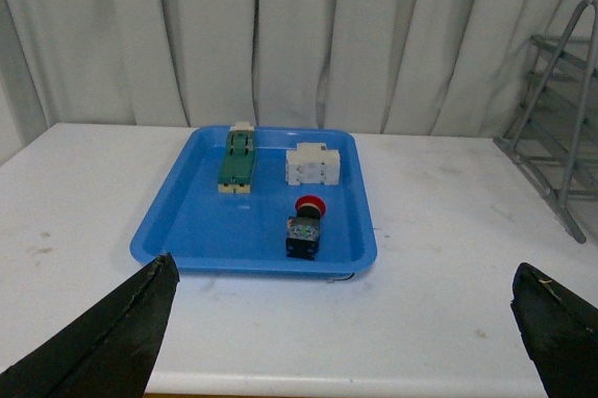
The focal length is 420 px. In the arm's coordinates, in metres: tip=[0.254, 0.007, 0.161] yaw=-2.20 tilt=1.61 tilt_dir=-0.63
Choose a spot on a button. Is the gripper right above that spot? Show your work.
Button: at (305, 227)
Where the gripper would land: below the image
Gap right in the image ~ 0.005 m
Gap up in the image ~ 0.308 m
Image right, in the arm's axes = (cos(yaw), sin(yaw)) = (cos(-2.20), sin(-2.20)) = (-0.589, -0.808)
Image up, in the arm's axes = (-sin(yaw), cos(yaw)) = (0.808, -0.589)
Move = gap right * image right + gap up * image up = 0.005 * (-0.589, -0.808) + 0.308 * (0.808, -0.589) = (0.246, -0.185) m
Goal = tip + move = (0.254, 0.007) + (0.246, -0.185) = (0.500, -0.178) m
Length of the move = sqrt(0.246**2 + (-0.185)**2) = 0.308 m
Lined up (within 0.02 m)? 0.308 >= 0.02, so no
